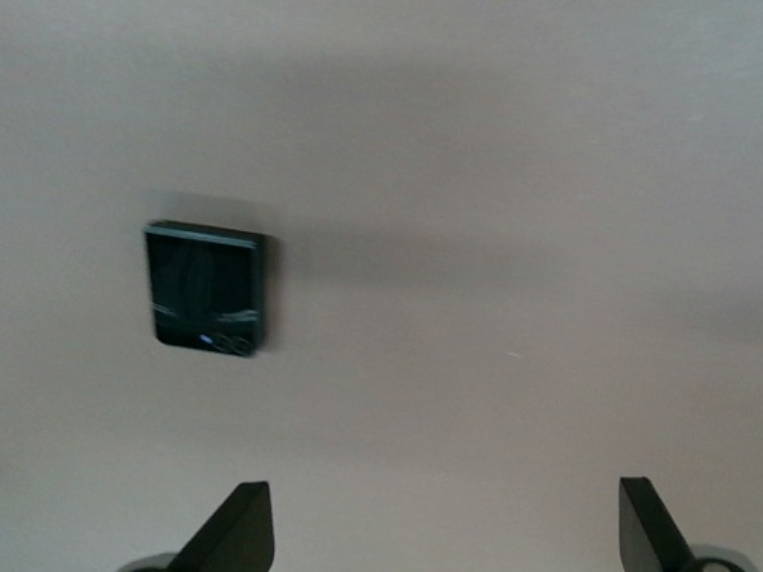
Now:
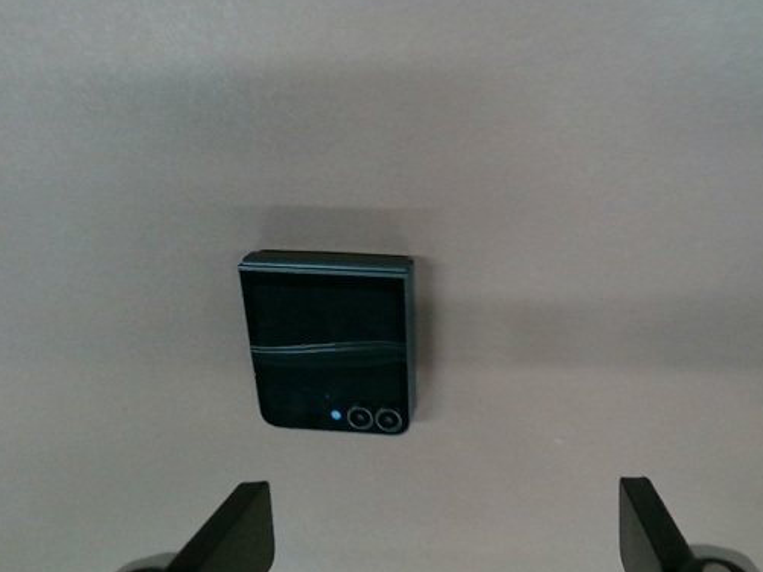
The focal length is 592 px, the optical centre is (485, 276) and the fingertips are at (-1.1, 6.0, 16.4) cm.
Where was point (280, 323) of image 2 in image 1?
[172, 271]
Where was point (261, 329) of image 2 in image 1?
[159, 275]
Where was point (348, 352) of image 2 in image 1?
[215, 297]
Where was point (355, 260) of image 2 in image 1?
[225, 234]
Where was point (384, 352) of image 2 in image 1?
[239, 298]
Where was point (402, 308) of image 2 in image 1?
[249, 269]
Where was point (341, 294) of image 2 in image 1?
[212, 256]
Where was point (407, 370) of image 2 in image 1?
[255, 314]
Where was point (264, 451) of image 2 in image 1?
[158, 363]
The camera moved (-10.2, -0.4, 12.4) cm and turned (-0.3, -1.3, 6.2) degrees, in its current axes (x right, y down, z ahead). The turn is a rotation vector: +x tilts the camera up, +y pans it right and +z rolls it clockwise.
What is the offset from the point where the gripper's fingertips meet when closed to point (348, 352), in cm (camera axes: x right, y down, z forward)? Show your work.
Same point in image 1: (215, 297)
Lens distortion: small
Without the rotation = (215, 297) rotated by (0.3, 1.3, -6.2) degrees = (235, 322)
Disparity in x = 235 - 348 = -113 px
Pixels from centre = 235 - 485 = -250 px
Depth = (focal length * move right - pixels from centre * move ahead) / disparity = (592 * (-10.2) - (-250) * 12.4) / (-113) = (-6038.4 - (-3100)) / (-113) = -2938.4 / (-113) = 26.0 cm
Right of the camera = (x - centre x) * depth / focal length = (348 - 485) * 26.0 / 592 = -6.0 cm
Down from the camera = (y - centre y) * depth / focal length = (352 - 276) * 26.0 / 592 = 3.3 cm
Offset = (right, down, depth) - fingertips = (-6.0, 3.3, 26.0) - (-1.1, 6.0, 16.4) = (-4.9, -2.7, 9.6) cm
Is that point where the fingertips would close? no
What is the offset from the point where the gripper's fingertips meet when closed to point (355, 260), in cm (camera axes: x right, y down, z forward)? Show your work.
Same point in image 1: (225, 234)
Lens distortion: small
Without the rotation = (225, 234) rotated by (0.3, 1.3, -6.2) degrees = (238, 259)
Disparity in x = 238 - 355 = -117 px
Pixels from centre = 238 - 485 = -247 px
Depth = (focal length * move right - pixels from centre * move ahead) / disparity = (592 * (-10.2) - (-247) * 12.4) / (-117) = (-6038.4 - (-3062.8)) / (-117) = -2975.6 / (-117) = 25.4 cm
Right of the camera = (x - centre x) * depth / focal length = (355 - 485) * 25.4 / 592 = -5.6 cm
Down from the camera = (y - centre y) * depth / focal length = (260 - 276) * 25.4 / 592 = -0.7 cm
Offset = (right, down, depth) - fingertips = (-5.6, -0.7, 25.4) - (-1.1, 6.0, 16.4) = (-4.5, -6.7, 9.0) cm
Is that point where the fingertips would close? no
